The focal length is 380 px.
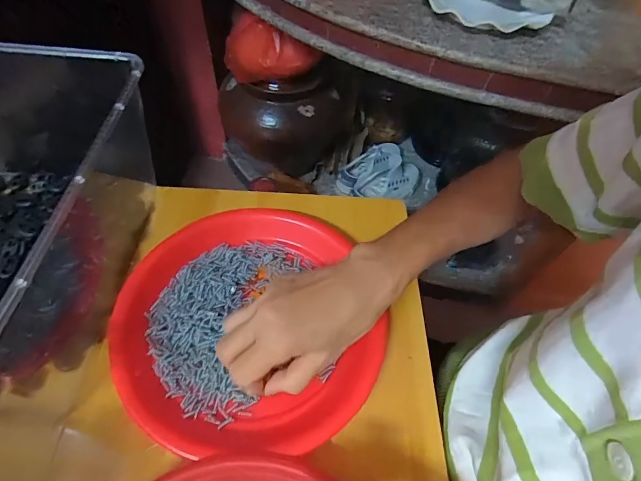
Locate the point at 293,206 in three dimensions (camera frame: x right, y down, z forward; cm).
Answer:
(-3.1, -4.0, 45.5)

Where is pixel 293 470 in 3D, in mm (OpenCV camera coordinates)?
(-19, 161, 270)

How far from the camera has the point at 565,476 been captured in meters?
0.23

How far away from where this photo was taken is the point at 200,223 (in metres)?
0.39

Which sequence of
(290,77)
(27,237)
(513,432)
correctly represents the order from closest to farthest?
(513,432) → (27,237) → (290,77)

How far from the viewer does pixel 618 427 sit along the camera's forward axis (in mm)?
200

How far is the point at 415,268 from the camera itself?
298 mm

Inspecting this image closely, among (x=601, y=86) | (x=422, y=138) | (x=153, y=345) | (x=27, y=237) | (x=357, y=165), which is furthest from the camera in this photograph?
(x=422, y=138)

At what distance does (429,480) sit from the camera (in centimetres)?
30.0

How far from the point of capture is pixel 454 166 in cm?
99.9

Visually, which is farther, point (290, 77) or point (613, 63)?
point (290, 77)

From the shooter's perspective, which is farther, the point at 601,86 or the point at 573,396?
the point at 601,86

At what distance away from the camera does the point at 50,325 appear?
32.7cm

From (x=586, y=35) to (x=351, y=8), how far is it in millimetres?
323

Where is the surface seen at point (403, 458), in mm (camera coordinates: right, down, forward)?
(67, 174, 307)

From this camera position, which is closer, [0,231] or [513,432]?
[513,432]

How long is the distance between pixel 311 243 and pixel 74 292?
0.728 feet

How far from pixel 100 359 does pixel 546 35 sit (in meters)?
0.65

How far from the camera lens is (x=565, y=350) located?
22.8cm

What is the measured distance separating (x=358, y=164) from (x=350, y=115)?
14.2 cm

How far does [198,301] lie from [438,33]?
0.45m

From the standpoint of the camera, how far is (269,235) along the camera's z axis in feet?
1.33

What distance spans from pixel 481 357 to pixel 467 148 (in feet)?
2.39
